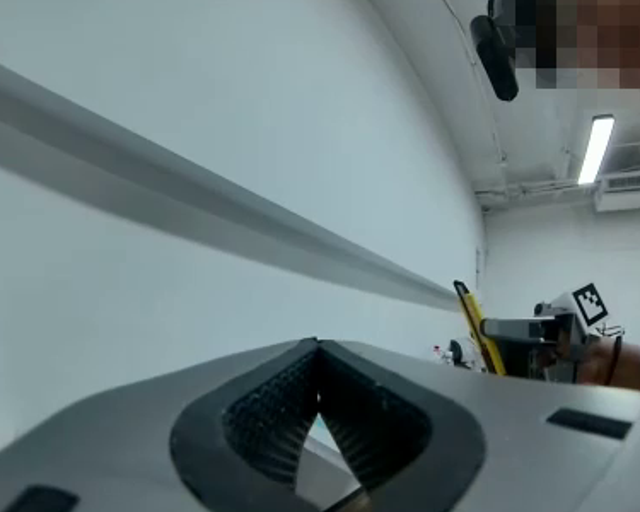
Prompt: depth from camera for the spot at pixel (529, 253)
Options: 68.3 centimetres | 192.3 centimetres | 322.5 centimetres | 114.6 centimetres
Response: 322.5 centimetres

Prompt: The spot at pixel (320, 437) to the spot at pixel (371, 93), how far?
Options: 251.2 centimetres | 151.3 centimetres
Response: 151.3 centimetres

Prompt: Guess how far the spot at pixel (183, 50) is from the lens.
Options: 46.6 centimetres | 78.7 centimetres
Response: 46.6 centimetres

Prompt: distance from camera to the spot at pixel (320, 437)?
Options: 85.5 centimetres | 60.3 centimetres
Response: 85.5 centimetres

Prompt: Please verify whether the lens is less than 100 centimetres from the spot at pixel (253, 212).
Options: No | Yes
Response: Yes

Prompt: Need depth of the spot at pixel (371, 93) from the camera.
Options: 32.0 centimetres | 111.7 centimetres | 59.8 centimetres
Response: 111.7 centimetres

